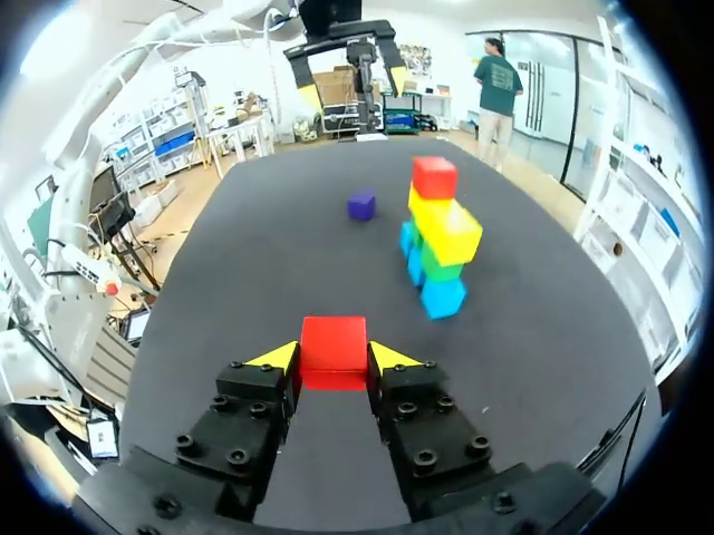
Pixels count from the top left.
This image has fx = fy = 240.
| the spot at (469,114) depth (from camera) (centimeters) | 378 |
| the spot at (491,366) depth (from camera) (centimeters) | 16 |
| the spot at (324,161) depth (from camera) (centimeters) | 54 |
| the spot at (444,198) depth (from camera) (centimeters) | 19 |
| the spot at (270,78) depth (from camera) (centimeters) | 294 |
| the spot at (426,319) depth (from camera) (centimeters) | 21 |
